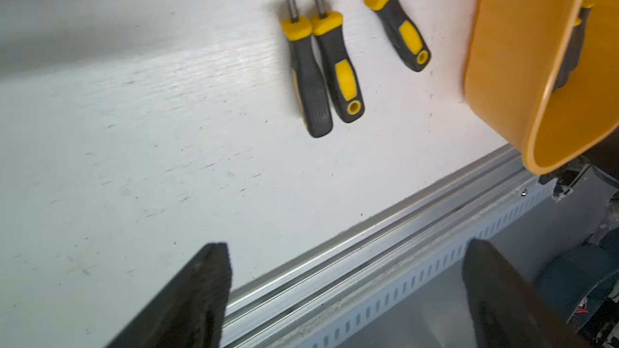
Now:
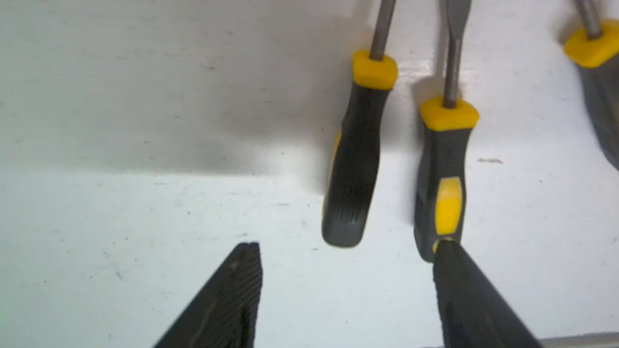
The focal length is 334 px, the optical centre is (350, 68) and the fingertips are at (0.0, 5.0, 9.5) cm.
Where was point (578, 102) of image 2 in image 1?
[382, 35]
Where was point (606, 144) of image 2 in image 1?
[401, 55]
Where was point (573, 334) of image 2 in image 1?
[430, 183]
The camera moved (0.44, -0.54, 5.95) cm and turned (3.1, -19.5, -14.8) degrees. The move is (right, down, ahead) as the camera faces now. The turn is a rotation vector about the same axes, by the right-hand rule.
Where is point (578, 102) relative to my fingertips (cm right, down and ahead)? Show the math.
Match in image 1: (382, 35)
Lens distortion: small
Corrected for the turn = (382, 35) rotated by (-3.1, 19.5, 14.8) degrees = (510, 77)
Parallax in x = 510 - 578 = -68 px
Pixels from centre = 510 - 350 = 160 px
Depth = (focal length * move right - pixels from centre * move ahead) / parallax = (334 * 0.44 - 160 * 5.95) / (-68) = (146.96 - 952) / (-68) = -805.04 / (-68) = 11.8 cm
Right of the camera = (x - centre x) * depth / focal length = (578 - 350) * 11.8 / 334 = 8.1 cm
Down from the camera = (y - centre y) * depth / focal length = (102 - 68) * 11.8 / 334 = 1.2 cm
Offset = (right, down, depth) - fingertips = (8.1, 1.2, 11.8) - (0.0, 5.0, 9.5) = (8.1, -3.8, 2.3) cm
If I closed now, would that point be between the fingertips? no
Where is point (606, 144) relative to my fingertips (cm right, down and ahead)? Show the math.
Match in image 1: (401, 55)
Lens distortion: small
Corrected for the turn = (401, 55) rotated by (-3.1, 19.5, 14.8) degrees = (527, 104)
Parallax in x = 527 - 606 = -79 px
Pixels from centre = 527 - 350 = 177 px
Depth = (focal length * move right - pixels from centre * move ahead) / parallax = (334 * 0.44 - 177 * 5.95) / (-79) = (146.96 - 1053.15) / (-79) = -906.19 / (-79) = 11.5 cm
Right of the camera ≈ 8.9 cm
Down from the camera ≈ 2.4 cm
Offset = (right, down, depth) - fingertips = (8.9, 2.4, 11.5) - (0.0, 5.0, 9.5) = (8.9, -2.6, 2.0) cm
If I closed now, would that point be between the fingertips? no
